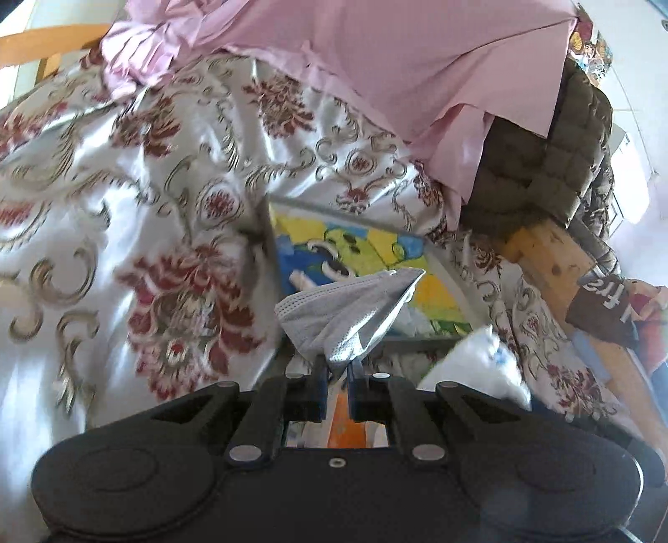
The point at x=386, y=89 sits 80.2 cm from the camera.
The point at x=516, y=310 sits 54.4 cm from the camera.
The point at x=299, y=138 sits 51.4 cm from the camera.
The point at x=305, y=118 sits 53.6 cm from the camera.
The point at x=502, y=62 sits 63.2 cm from the camera.
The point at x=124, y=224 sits 24.7 cm from the camera.
